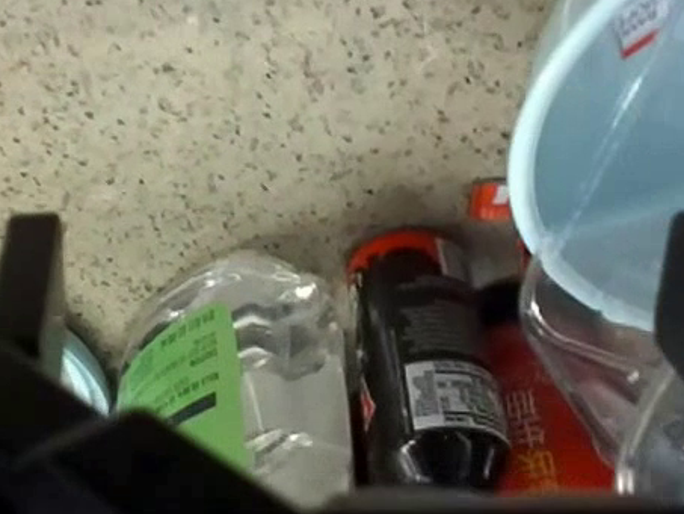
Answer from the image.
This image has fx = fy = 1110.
Operator: Estimate how far from the lens the spot at (518, 433) is. Reply in plain English.
Robot: The spot at (518, 433) has a depth from the camera of 43.5 cm.
Operator: camera-to-spot at (542, 91) minus camera-to-spot at (41, 395)? Reply in plain English.
Robot: The depth gap between the spot at (41, 395) and the farther spot at (542, 91) is 18.0 cm.
Operator: Order the spot at (180, 443) and the counter near (36, 27) by distance to the camera: which is closest? Reply in plain English.
Robot: The nearer to the camera, of the spot at (180, 443) and the counter near (36, 27), is the spot at (180, 443).
Operator: What distance is there between the spot at (295, 357) and the counter near (36, 27)? Reply in plain English.
Robot: A string stretched from the spot at (295, 357) to the counter near (36, 27) would measure 16.1 cm.
